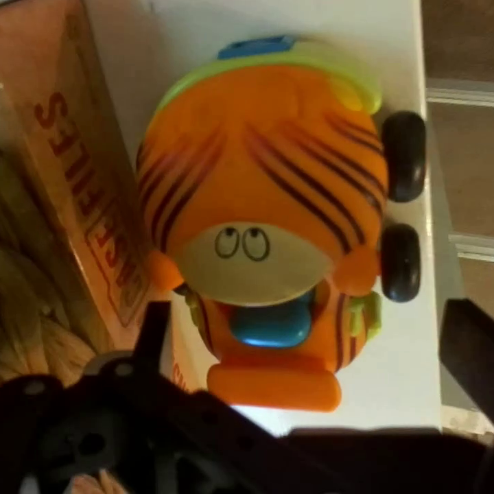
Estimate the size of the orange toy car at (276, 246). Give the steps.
Actual size ~ 12.1 cm
Endpoints: (268, 406), (288, 38)
Size in pixels = sqrt((288 - 268)**2 + (406 - 38)**2) = 369 px
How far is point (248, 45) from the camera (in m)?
0.16
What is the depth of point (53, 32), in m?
0.16
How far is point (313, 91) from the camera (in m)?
0.14
